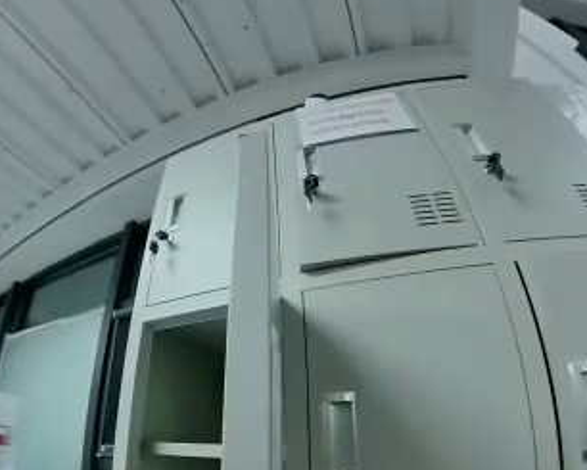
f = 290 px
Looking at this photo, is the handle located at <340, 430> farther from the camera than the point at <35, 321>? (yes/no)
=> no
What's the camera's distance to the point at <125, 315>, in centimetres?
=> The camera is 144.1 centimetres from the point at <125, 315>.
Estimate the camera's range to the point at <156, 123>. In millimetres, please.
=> Maybe 1810 millimetres.
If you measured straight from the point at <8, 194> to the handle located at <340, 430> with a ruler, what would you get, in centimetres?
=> It's about 294.5 centimetres.
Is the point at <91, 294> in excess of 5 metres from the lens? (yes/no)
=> no
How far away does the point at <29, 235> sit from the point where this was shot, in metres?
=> The point at <29, 235> sits about 1.924 metres away.
